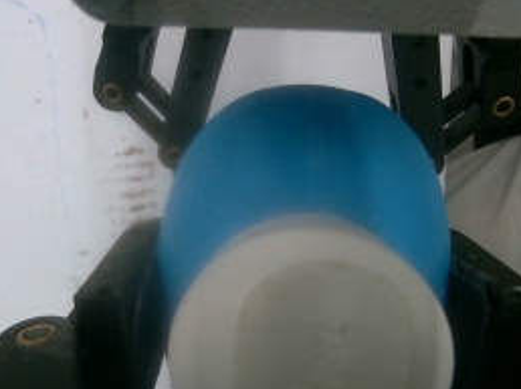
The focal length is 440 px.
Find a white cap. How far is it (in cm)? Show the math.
Position in the image: (314, 361)
Opposite edges: (170, 345), (451, 345)
Apparent span = 451 - 170 = 281 px
True span: about 4.1 cm
Distance from the camera = focal length * true span / apparent span = 440 * 4.1 / 281 = 6.4 cm
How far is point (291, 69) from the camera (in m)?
0.322
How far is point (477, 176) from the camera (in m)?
0.468
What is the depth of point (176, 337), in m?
0.066
